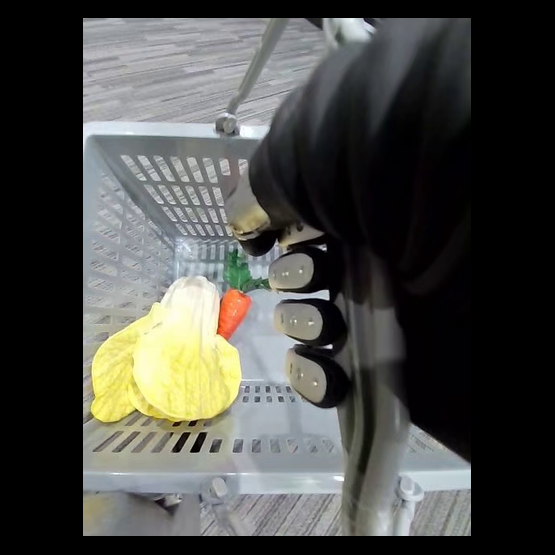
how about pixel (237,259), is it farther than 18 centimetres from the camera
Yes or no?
yes
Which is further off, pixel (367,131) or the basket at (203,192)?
the basket at (203,192)
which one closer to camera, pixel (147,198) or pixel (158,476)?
pixel (158,476)
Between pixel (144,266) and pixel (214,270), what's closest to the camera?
pixel (144,266)
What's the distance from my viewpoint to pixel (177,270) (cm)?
38.9 centimetres
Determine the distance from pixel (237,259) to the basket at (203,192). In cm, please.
14.7 centimetres
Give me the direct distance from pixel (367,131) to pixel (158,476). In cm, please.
19.7 centimetres
